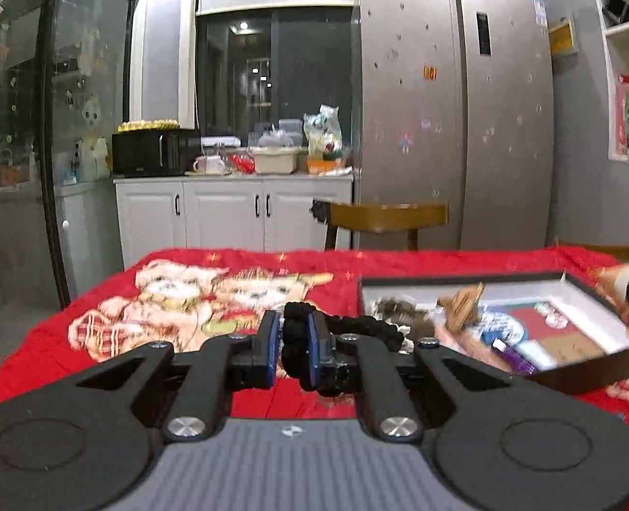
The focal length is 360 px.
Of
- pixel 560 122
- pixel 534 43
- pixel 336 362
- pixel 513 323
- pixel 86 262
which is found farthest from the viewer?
pixel 86 262

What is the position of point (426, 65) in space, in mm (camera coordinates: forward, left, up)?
(1296, -474, 776)

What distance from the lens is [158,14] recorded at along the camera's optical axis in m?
1.913

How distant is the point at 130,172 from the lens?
1868 mm

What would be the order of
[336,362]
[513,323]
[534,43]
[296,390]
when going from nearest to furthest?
[336,362] < [296,390] < [513,323] < [534,43]

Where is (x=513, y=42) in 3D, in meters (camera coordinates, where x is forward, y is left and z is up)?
(1.227, -0.916, 0.935)

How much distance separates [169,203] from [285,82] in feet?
3.481

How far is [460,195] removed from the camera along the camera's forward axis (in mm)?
1450

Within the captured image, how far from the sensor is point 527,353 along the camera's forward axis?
1.058 feet

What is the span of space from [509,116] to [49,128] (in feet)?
7.161

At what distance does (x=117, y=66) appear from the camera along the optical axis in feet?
6.154

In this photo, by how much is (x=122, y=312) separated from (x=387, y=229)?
3.060ft

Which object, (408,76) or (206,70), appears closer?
(408,76)

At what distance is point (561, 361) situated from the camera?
0.299 metres

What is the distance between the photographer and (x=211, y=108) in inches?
87.09

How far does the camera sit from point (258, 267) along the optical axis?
583 mm

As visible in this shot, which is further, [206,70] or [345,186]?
[206,70]

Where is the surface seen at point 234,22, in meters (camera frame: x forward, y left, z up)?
(2.008, 0.519, 1.557)

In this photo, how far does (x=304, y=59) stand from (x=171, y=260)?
6.389ft

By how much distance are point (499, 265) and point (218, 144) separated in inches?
75.01

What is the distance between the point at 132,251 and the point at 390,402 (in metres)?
2.248

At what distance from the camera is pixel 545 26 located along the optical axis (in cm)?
118.6
